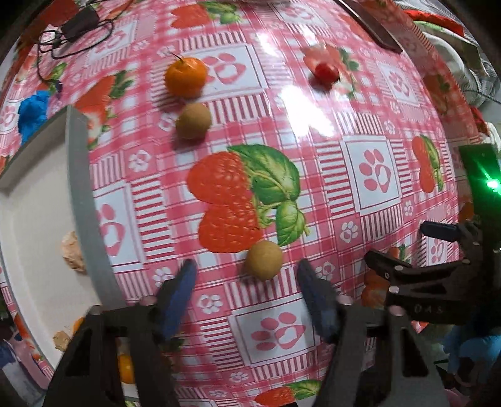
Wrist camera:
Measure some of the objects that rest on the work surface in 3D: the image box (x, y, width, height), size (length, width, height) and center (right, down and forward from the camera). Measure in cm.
brown round fruit: [176, 103, 36, 37], [2.5, 2.2, 2.2], [-3.9, -5.6, 12.7] cm

